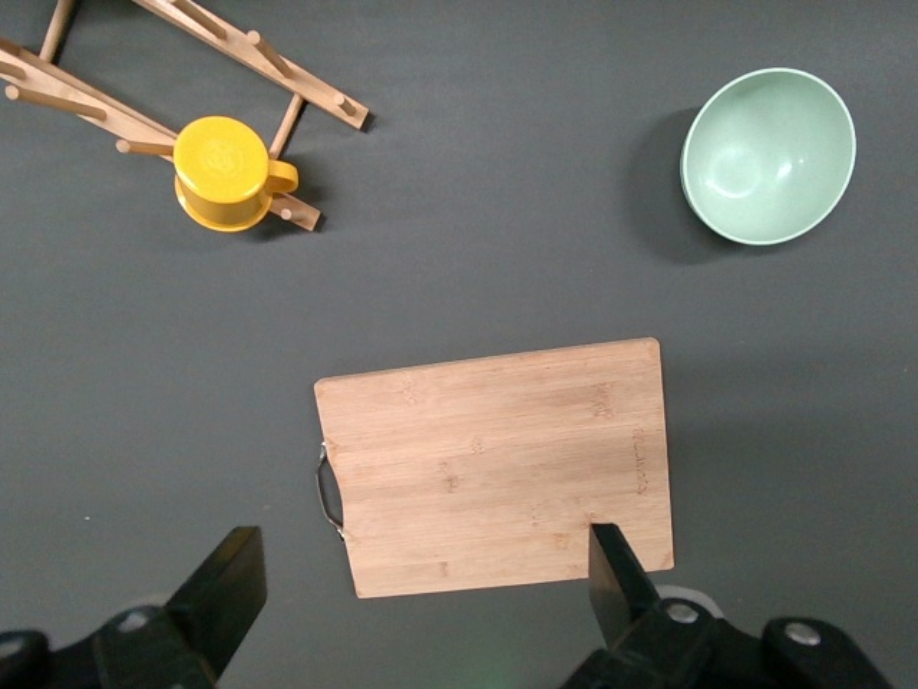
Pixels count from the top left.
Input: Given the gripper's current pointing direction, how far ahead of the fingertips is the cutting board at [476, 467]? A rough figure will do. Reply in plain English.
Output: In the gripper's forward direction, the gap from the tips to the cutting board at [476, 467] measures 0.37 metres.
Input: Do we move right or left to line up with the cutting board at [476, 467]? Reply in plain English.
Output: Horizontally, the cutting board at [476, 467] is offset from the gripper to the right.
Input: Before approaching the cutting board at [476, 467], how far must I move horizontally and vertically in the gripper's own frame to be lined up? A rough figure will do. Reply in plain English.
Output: To line the gripper up with the cutting board at [476, 467] in its own frame, it should move 0.02 metres right and 0.08 metres down.
